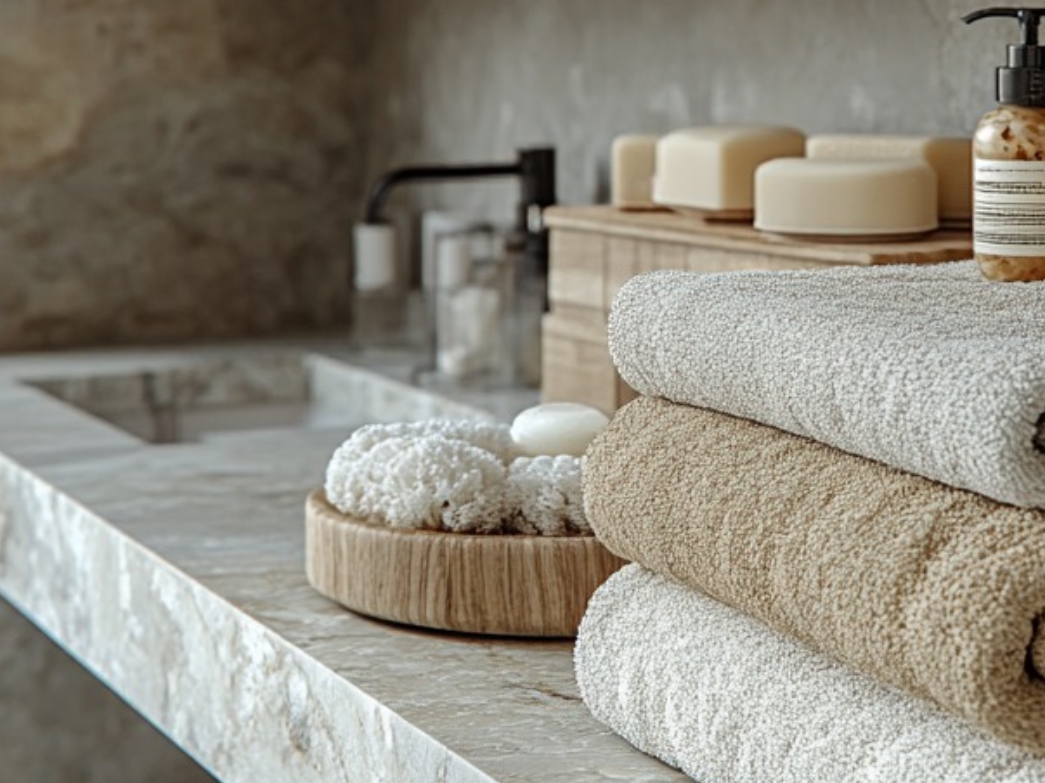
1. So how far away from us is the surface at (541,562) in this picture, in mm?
1645 mm.
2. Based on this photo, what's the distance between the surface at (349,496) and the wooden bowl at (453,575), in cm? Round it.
9 cm.
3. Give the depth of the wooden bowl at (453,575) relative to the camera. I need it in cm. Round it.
165 cm.
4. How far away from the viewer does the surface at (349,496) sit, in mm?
1709 mm.
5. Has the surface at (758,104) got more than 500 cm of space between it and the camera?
Nope.
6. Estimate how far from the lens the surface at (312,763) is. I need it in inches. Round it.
63 in.
